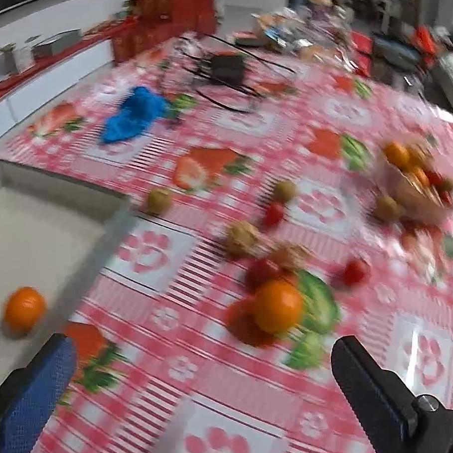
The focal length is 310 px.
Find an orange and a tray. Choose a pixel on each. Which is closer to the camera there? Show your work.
Orange: at (278, 308), depth ≈ 19.4 cm
Tray: at (34, 227), depth ≈ 27.7 cm
Compare the depths: 19.4 < 27.7
Closer: orange
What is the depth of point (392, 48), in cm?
67.2
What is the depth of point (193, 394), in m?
0.187
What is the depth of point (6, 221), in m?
0.286
